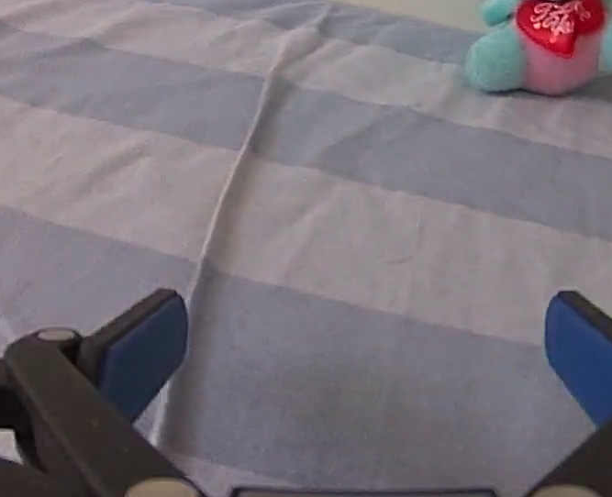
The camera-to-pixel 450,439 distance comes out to 169mm.
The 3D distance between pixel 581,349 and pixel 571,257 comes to 117mm.
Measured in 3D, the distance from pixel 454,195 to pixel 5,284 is 157mm.
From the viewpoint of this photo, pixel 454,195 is 247mm away.
